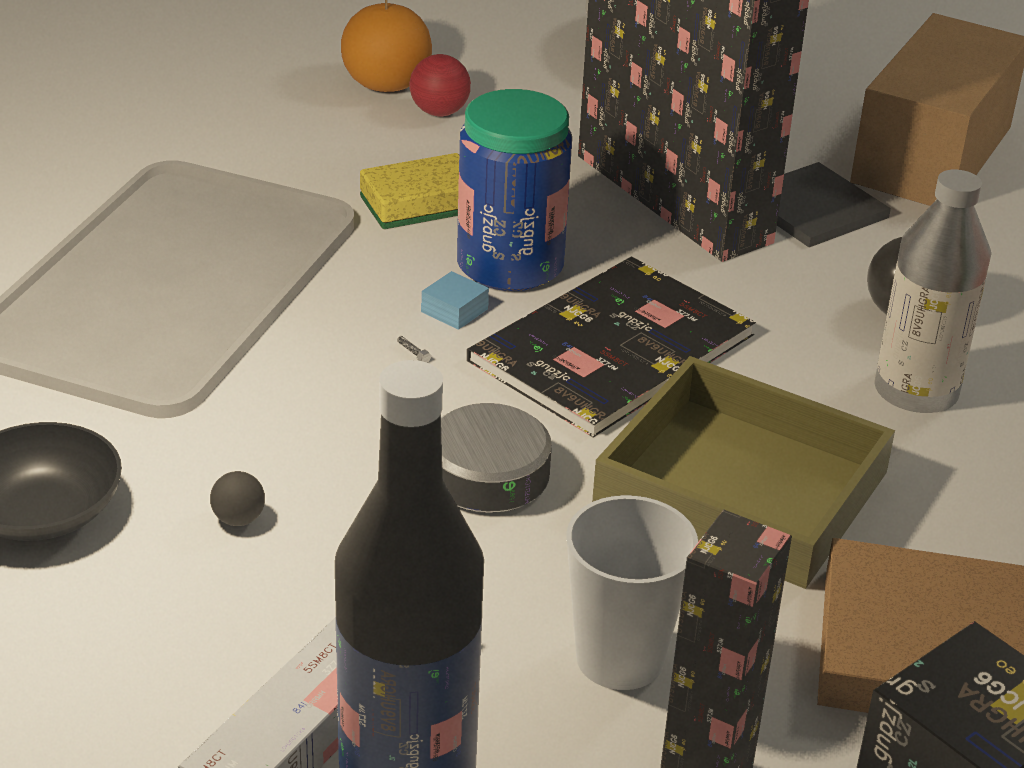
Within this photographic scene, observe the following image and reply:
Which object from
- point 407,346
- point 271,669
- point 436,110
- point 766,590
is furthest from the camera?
point 436,110

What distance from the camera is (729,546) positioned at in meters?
0.982

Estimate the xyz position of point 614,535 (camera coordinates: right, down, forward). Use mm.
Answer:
(63, 92, 1152)

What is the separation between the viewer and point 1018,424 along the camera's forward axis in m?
1.379

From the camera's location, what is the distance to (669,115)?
1.535 m

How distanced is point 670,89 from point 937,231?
300 mm

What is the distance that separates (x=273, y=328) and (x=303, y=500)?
0.205 meters

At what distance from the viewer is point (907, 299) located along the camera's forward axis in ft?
4.399

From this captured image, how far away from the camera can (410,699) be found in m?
0.963

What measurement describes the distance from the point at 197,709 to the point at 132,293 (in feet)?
1.461

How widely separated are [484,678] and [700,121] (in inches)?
21.62

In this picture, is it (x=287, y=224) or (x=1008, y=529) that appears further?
(x=287, y=224)

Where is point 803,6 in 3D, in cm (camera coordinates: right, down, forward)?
(22.1, -28.7, 143.5)

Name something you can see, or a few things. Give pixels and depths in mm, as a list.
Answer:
- block (454, 300): 1445 mm
- tile (824, 205): 1599 mm

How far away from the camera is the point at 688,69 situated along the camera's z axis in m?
1.494

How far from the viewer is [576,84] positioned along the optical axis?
1778 millimetres

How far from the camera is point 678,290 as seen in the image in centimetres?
148.1

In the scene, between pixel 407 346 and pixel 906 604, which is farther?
pixel 407 346
